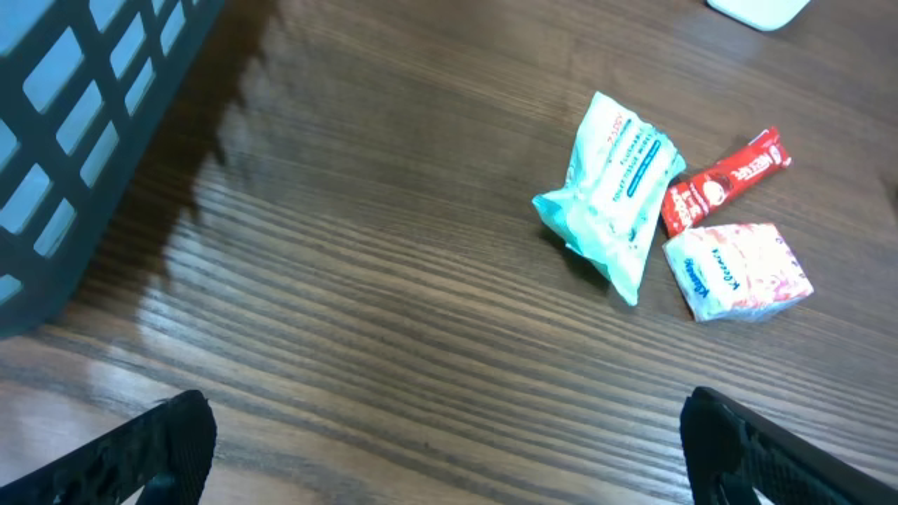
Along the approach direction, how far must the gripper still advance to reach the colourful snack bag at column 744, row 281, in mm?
The colourful snack bag at column 744, row 281 is 161 mm ahead.

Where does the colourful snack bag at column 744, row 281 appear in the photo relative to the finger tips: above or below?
In the photo, the colourful snack bag at column 744, row 281 is above the finger tips.

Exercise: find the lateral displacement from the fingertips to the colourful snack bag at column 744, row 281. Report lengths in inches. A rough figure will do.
Best guess: 7 in right.

